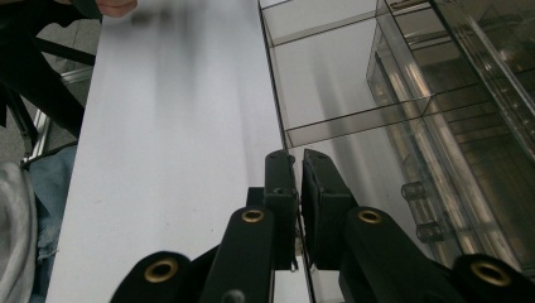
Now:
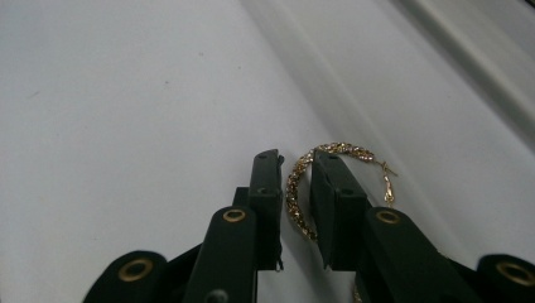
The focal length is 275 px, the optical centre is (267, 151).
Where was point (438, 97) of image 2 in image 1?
out of view
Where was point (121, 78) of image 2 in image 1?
[146, 205]
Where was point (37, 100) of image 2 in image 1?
[98, 201]
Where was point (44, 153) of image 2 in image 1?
[89, 241]
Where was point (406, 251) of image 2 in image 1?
on the gripper
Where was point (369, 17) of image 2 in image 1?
hidden
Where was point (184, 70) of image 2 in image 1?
[182, 215]
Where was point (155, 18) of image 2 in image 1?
[181, 165]
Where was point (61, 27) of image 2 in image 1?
[128, 150]
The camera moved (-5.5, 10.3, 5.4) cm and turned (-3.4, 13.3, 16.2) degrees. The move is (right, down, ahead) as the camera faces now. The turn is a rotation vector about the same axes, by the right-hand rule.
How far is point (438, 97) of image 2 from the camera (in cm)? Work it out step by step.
Same point in image 1: out of view, so can't triangulate
Estimated depth: about 12.3 cm
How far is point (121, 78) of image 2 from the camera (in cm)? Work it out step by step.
Same point in image 1: (146, 205)
Lens distortion: small
With the camera's turn undone = (146, 205) rotated by (3.4, -13.3, -16.2) degrees = (84, 239)
Disparity in y = 239 - 78 = 161 px
Pixels from centre = 239 - 151 = 88 px
Depth = (focal length * move down - pixels from centre * move ahead) / disparity = (275 * 10.3 - 88 * 5.4) / 161 = (2832.5 - 475.2) / 161 = 2357.3 / 161 = 14.6 cm
